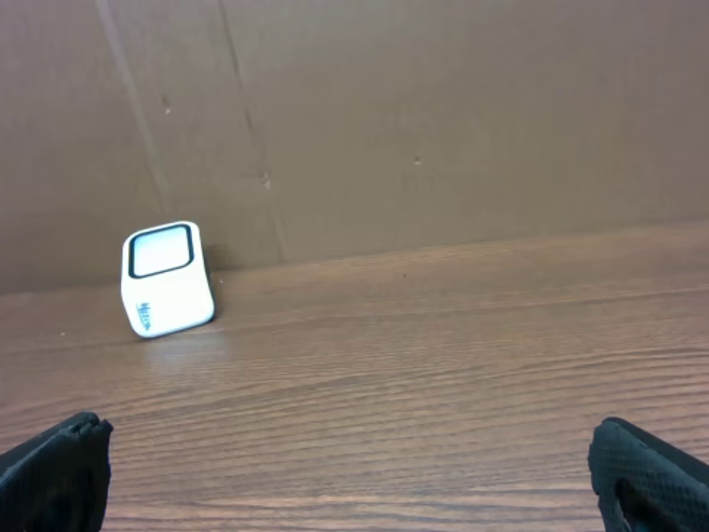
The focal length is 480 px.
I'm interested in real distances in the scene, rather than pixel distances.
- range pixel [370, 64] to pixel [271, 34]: 4.6 inches
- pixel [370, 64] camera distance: 21.5 inches
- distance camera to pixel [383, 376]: 16.1 inches
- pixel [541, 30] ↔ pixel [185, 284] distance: 18.7 inches
